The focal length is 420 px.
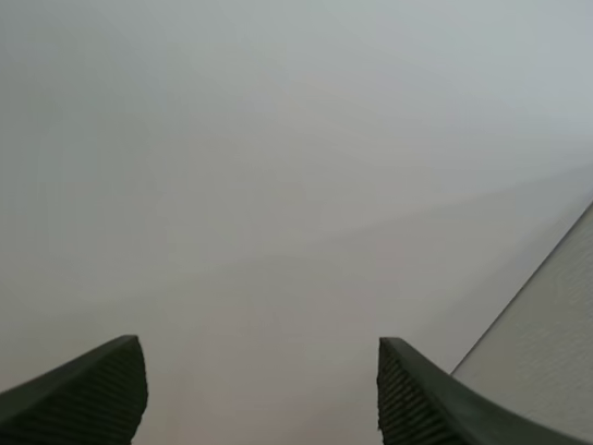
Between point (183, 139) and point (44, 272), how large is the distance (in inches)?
7.69

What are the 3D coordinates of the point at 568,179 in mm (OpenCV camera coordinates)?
(259, -41, 394)

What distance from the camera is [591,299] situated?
42.2 centimetres

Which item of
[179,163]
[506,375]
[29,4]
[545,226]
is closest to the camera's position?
[29,4]

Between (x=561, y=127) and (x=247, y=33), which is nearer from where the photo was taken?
(x=247, y=33)

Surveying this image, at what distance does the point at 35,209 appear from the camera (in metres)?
0.361

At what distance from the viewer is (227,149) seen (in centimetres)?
34.5

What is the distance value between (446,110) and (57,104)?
0.979 feet

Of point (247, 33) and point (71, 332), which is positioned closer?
point (247, 33)

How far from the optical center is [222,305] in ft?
1.448

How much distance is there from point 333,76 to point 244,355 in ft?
1.063

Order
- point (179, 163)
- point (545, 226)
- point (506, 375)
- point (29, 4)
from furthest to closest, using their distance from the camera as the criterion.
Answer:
point (506, 375) > point (545, 226) > point (179, 163) > point (29, 4)

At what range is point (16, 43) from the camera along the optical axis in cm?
29.1

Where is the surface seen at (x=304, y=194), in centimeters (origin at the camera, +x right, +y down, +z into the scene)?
(0.7, -2.4, 37.5)

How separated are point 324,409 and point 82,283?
1.153ft

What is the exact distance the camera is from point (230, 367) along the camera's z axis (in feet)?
1.634

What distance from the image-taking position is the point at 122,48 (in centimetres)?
29.8

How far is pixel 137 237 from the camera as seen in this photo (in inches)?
15.13

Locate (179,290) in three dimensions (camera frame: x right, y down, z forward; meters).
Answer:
(-0.117, 0.069, 0.424)

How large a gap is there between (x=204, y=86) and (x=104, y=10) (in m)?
0.078

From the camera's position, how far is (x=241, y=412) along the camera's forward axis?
554 mm

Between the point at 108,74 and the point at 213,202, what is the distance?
4.92 inches

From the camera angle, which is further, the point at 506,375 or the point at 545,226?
the point at 506,375
